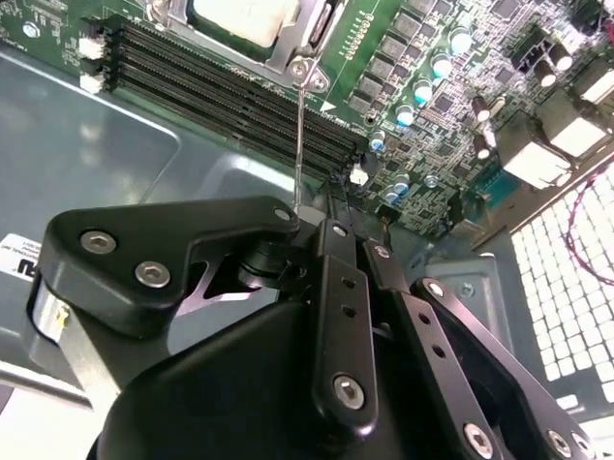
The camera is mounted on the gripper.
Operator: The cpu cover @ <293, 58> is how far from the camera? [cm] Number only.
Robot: 18.0
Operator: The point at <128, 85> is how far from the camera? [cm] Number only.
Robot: 20.8
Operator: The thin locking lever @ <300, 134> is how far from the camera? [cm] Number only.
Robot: 20.5
